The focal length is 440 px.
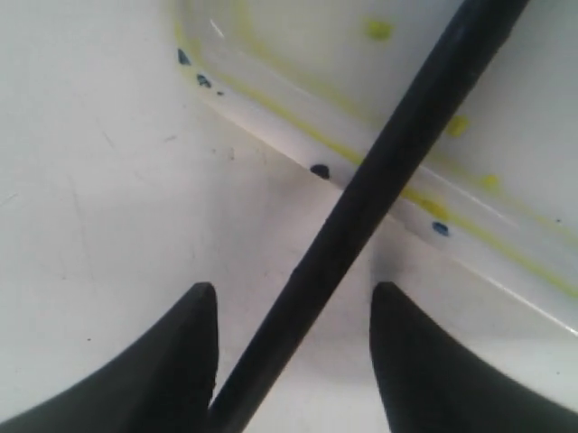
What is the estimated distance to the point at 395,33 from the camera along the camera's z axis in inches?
4.83

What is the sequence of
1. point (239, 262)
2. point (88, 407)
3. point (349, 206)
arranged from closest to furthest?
point (88, 407) → point (349, 206) → point (239, 262)

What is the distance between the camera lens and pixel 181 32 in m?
0.13

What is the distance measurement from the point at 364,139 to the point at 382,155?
0.048 ft

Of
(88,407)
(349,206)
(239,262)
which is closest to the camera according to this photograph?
(88,407)

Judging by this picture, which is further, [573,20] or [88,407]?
[573,20]

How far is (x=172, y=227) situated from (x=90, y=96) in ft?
0.16

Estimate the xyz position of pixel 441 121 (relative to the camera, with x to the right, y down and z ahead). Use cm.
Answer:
(3.8, -1.8, 11.0)

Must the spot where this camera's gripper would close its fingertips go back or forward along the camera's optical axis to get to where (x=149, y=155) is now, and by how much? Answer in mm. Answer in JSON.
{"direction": "forward", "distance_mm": 19}

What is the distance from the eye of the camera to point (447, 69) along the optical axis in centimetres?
10.8

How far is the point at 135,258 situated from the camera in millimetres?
141

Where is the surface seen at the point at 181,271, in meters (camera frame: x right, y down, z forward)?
(-0.033, 0.024, 0.139)

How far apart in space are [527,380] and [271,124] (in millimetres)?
99

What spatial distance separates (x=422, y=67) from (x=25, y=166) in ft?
0.41

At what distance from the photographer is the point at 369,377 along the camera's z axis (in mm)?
131

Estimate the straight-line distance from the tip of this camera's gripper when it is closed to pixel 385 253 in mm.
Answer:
31

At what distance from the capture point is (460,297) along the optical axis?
0.409 feet

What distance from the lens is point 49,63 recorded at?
0.469ft

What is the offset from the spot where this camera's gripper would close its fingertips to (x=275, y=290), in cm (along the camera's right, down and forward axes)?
(-0.6, -0.4, 1.4)

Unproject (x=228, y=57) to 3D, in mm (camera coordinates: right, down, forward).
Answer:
(-17, -40, 127)

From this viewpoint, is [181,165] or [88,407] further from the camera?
[181,165]

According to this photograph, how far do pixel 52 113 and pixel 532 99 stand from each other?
14.2 centimetres

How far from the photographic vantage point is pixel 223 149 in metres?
0.13

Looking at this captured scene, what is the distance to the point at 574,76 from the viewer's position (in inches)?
4.56

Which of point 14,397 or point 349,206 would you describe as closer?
point 349,206

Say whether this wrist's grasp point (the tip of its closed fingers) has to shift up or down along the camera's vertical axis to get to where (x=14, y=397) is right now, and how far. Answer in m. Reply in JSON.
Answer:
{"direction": "down", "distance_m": 0.037}

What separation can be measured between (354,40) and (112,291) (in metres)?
0.11
